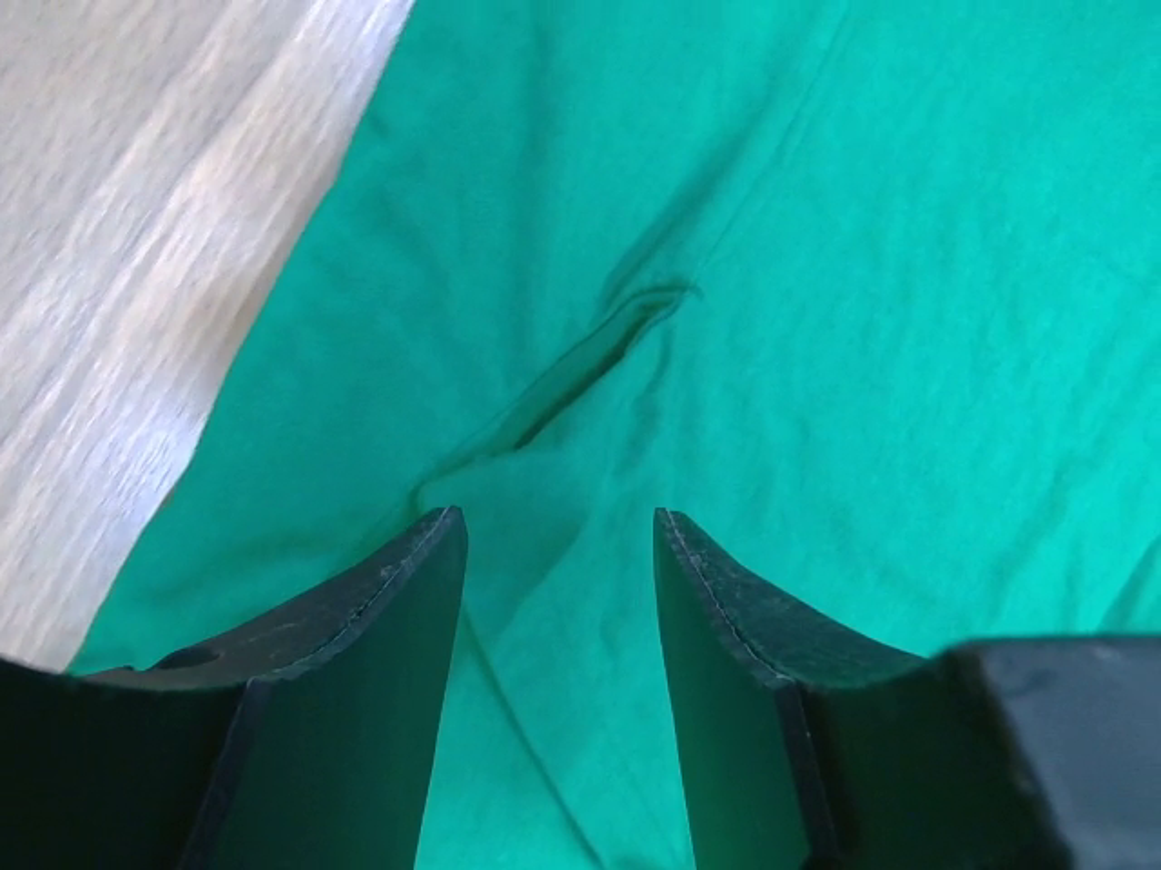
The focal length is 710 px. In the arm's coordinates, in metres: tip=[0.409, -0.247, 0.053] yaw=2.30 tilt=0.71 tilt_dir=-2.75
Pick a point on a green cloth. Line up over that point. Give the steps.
Green cloth: pixel (795, 272)
Where the gripper would land: (532, 487)
Offset right in the picture ≈ 0.071 m
Offset up in the picture ≈ 0.051 m
Picture right, in the arm's axes = (cos(yaw), sin(yaw)) = (cos(2.30), sin(2.30)) = (-0.666, 0.746)
Picture up, in the arm's axes = (-sin(yaw), cos(yaw)) = (-0.746, -0.666)
Move = offset right × picture right + offset up × picture up = 0.071 × (-0.666, 0.746) + 0.051 × (-0.746, -0.666) = (-0.085, 0.019) m
New position = tip + move = (0.409, -0.247) + (-0.085, 0.019) = (0.324, -0.228) m
Distance to move = √((-0.085)² + 0.019²) = 0.087 m
Lined up already (within 0.02 m)? 0.087 ≥ 0.02, so no
